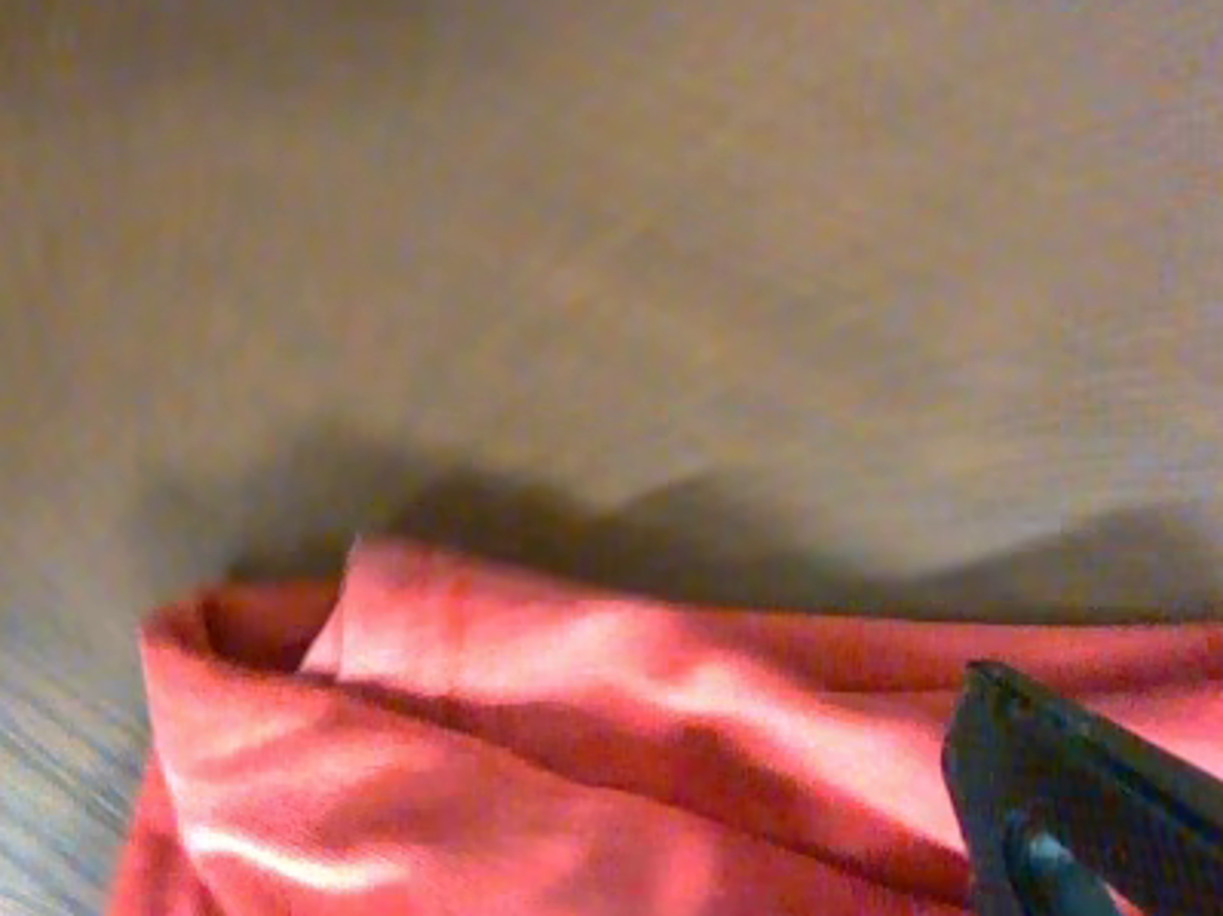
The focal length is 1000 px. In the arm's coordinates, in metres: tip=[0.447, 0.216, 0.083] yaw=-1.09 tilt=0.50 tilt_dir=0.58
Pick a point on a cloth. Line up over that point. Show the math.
Cloth: pixel (467, 736)
Going straight down, the gripper lands at: (492, 583)
Error right in the picture ~ -0.004 m
Error up in the picture ~ -0.025 m
Picture right, in the arm's axes = (cos(yaw), sin(yaw)) = (cos(-1.09), sin(-1.09)) = (0.462, -0.887)
Picture up, in the arm's axes = (-sin(yaw), cos(yaw)) = (0.887, 0.462)
Move = error right * picture right + error up * picture up = -0.004 * (0.462, -0.887) + (-0.025) * (0.887, 0.462) = (-0.024, -0.008) m
New position = tip + move = (0.447, 0.216) + (-0.024, -0.008) = (0.423, 0.208) m
Length of the move = sqrt((-0.024)**2 + (-0.008)**2) = 0.025 m
Lined up already (within 0.02 m)? 0.025 >= 0.02, so no
